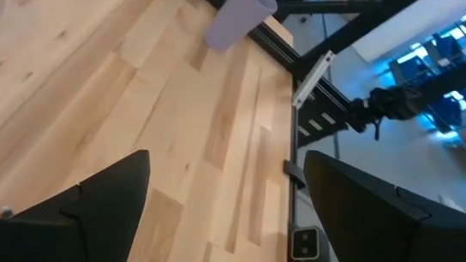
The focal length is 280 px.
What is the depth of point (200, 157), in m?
0.39
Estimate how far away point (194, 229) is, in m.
0.34
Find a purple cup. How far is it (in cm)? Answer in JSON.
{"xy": [249, 6], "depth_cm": 46.3}
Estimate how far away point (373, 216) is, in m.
0.07
